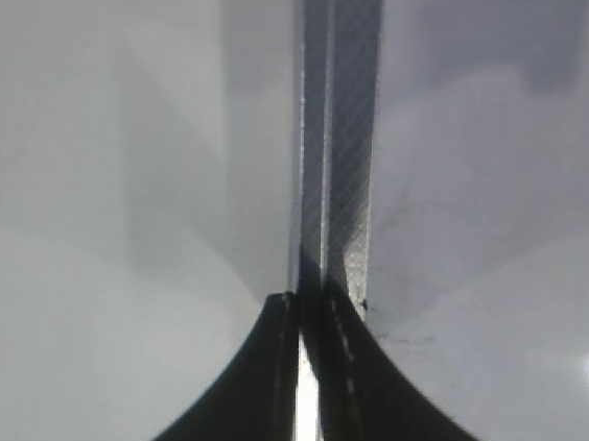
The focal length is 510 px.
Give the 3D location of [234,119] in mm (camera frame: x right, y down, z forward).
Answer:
(-13, -22, 109)

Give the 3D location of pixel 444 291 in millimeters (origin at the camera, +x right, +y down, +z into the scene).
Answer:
(36, 17, 125)

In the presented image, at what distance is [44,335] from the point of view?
125 millimetres

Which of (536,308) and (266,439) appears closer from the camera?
(266,439)

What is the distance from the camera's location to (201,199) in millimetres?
115

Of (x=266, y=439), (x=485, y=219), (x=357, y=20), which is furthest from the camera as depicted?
(x=485, y=219)

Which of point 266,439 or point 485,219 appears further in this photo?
point 485,219

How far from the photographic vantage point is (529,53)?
106 millimetres

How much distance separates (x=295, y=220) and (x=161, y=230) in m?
0.03

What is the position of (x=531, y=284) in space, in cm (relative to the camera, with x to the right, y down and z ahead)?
(5.7, 1.5, 12.6)

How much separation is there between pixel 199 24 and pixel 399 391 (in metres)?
0.08

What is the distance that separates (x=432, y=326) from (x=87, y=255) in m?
0.08

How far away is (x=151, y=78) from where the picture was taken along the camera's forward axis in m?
0.11

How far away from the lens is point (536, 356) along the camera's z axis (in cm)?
13.4

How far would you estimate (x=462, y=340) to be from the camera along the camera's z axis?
0.13 metres

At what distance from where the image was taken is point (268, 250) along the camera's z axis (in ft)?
0.40

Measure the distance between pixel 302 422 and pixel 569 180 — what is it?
0.09 meters

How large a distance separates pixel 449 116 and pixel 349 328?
1.98 inches

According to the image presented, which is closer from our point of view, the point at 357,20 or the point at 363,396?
the point at 363,396

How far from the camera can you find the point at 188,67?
0.10 meters

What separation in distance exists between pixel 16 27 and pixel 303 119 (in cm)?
5.9

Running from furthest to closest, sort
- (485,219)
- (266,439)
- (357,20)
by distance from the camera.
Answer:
(485,219) > (357,20) > (266,439)

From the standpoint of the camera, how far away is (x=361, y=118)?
105 mm
